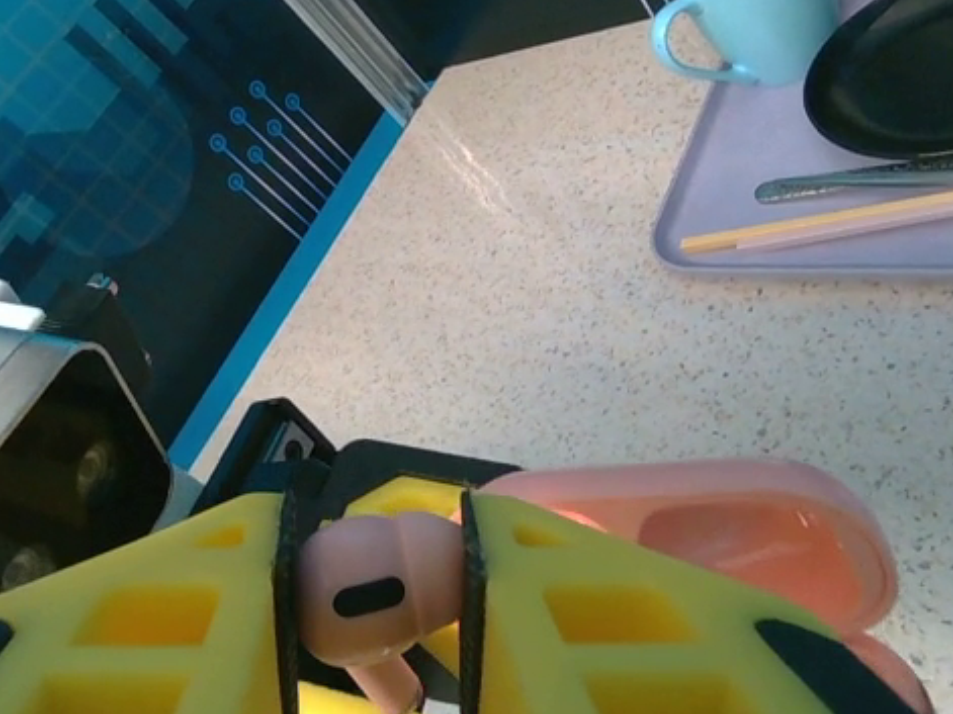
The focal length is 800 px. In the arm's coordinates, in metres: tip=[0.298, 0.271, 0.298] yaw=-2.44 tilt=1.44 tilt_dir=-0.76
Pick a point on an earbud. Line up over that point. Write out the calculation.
Earbud: at (367, 587)
Going straight down, the gripper lands at: (378, 538)
Offset right in the image ~ 0.004 m
Offset up in the image ~ -0.011 m
Image right, in the arm's axes = (cos(yaw), sin(yaw)) = (cos(-2.44), sin(-2.44)) = (-0.764, -0.645)
Image up, in the arm's axes = (-sin(yaw), cos(yaw)) = (0.645, -0.764)
Move = offset right * image right + offset up * image up = 0.004 * (-0.764, -0.645) + (-0.011) * (0.645, -0.764) = (-0.010, 0.006) m
Target = tip + move = (0.298, 0.271) + (-0.010, 0.006) = (0.288, 0.277) m
Length of the move = sqrt((-0.010)**2 + 0.006**2) = 0.012 m
Lined up already (within 0.02 m)? 0.012 < 0.02, so yes
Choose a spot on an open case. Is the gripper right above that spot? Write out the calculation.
Open case: at (729, 532)
Going straight down, the gripper lands at: (378, 538)
Offset right in the image ~ 0.031 m
Offset up in the image ~ 0.004 m
Image right, in the arm's axes = (cos(yaw), sin(yaw)) = (cos(-2.44), sin(-2.44)) = (-0.764, -0.645)
Image up, in the arm's axes = (-sin(yaw), cos(yaw)) = (0.645, -0.764)
Move = offset right * image right + offset up * image up = 0.031 * (-0.764, -0.645) + 0.004 * (0.645, -0.764) = (-0.021, -0.023) m
Target = tip + move = (0.298, 0.271) + (-0.021, -0.023) = (0.277, 0.248) m
Length of the move = sqrt((-0.021)**2 + (-0.023)**2) = 0.031 m
Lined up (within 0.02 m)? 0.031 >= 0.02, so no
